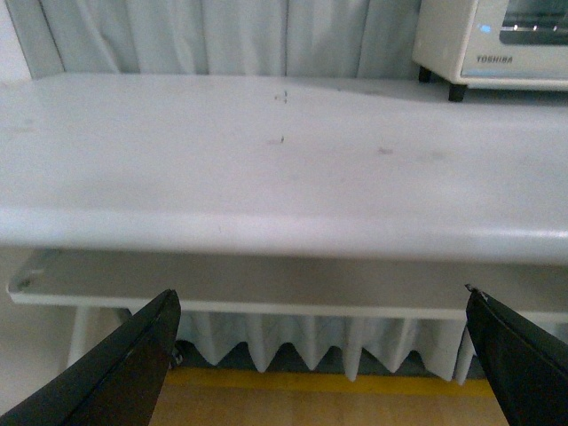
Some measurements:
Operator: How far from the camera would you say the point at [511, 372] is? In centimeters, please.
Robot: 8.2 centimeters
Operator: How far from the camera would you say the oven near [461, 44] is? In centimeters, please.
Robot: 44.9 centimeters
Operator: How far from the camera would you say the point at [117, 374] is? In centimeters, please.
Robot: 7.0 centimeters
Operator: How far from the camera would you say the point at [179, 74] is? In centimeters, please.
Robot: 63.2 centimeters
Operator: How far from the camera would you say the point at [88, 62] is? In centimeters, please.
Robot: 57.8 centimeters
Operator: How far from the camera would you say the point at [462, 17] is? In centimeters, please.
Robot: 43.0 centimeters
